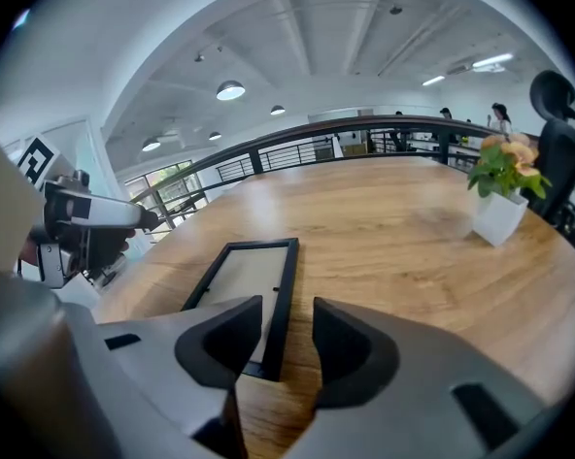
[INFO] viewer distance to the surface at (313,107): 442.1 cm
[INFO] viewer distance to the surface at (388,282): 12.0 cm
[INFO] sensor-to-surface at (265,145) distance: 84.4 cm
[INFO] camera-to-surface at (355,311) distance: 8.4 cm
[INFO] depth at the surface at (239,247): 20.8 cm
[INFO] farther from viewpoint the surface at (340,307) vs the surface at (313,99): The surface at (313,99)
